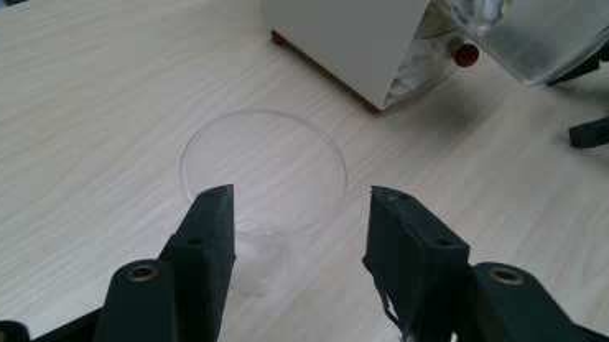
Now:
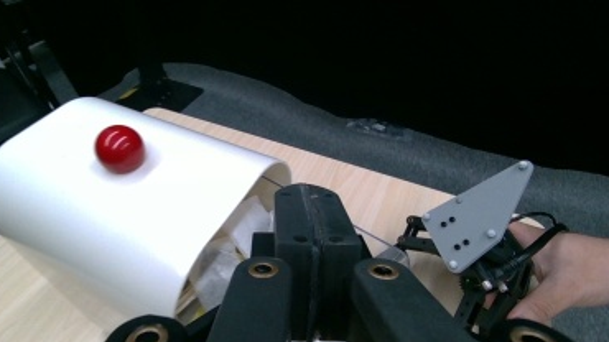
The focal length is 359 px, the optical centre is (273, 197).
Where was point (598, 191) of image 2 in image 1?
out of view
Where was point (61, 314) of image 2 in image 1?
[224, 22]
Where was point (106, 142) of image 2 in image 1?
out of view
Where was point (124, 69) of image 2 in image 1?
out of view
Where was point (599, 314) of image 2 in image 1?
out of view
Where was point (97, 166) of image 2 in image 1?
out of view
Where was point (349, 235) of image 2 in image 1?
on the gripper
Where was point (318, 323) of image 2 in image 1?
on the gripper
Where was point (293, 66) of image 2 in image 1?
out of view
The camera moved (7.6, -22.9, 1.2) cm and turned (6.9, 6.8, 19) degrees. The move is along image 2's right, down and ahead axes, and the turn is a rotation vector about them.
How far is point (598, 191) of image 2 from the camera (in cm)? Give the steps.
In image 1: out of view, so can't triangulate
Estimated depth: about 122.5 cm
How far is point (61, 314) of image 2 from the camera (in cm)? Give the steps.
In image 1: (224, 22)
Lens distortion: small
Corrected for the turn = (224, 22) rotated by (-6.9, -6.8, -19) degrees = (137, 99)
Shift in y = 99 - 314 = -215 px
Pixels from centre = 99 - 197 = -98 px
Depth = (focal length * move down - pixels from centre * move ahead) / shift = (359 * (-22.9) - (-98) * 1.2) / (-215) = (-8221.1 - (-117.6)) / (-215) = -8103.5 / (-215) = 37.7 cm
